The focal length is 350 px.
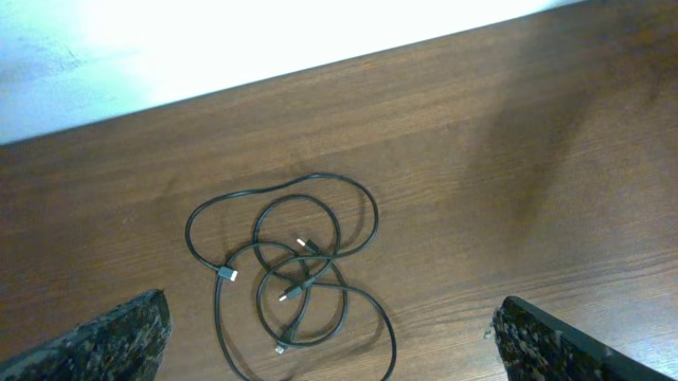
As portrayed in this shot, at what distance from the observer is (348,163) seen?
50.8cm

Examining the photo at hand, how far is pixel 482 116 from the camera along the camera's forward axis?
0.515m

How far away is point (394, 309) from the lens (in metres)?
0.453

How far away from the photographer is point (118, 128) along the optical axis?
542 millimetres

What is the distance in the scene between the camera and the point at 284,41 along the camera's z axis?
48.2 centimetres

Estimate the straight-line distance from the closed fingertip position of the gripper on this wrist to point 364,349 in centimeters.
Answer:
38.9

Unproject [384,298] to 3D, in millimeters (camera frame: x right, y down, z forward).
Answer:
(59, 144, 457)

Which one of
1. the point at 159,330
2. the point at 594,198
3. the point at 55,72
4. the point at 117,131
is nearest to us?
the point at 159,330

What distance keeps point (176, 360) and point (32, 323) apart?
215mm

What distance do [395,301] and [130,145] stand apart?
462 mm

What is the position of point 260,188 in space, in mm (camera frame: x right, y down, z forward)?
(-116, -3, 503)

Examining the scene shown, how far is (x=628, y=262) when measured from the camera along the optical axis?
1.484 ft

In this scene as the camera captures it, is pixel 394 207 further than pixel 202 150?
No

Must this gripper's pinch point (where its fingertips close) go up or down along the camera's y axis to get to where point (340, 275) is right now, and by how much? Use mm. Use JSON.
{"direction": "down", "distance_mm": 81}

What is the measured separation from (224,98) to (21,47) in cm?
23.8

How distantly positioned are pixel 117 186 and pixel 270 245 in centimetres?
25.7

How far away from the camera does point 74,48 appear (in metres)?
0.410

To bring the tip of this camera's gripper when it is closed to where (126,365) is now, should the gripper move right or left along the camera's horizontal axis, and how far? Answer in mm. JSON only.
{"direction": "left", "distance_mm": 49}

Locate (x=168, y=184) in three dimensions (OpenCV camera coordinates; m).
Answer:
(-0.256, -0.010, 0.513)

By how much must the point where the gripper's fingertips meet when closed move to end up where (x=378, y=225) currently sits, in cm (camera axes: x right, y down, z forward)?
(5.5, 1.5, 38.7)

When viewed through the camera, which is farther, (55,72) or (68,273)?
(68,273)

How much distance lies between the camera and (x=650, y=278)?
0.446m

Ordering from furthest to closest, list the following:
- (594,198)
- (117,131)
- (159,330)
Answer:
(117,131) → (594,198) → (159,330)

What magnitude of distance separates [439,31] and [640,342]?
1.668 ft

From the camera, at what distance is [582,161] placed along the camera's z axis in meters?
0.491

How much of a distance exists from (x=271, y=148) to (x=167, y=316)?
44.1cm
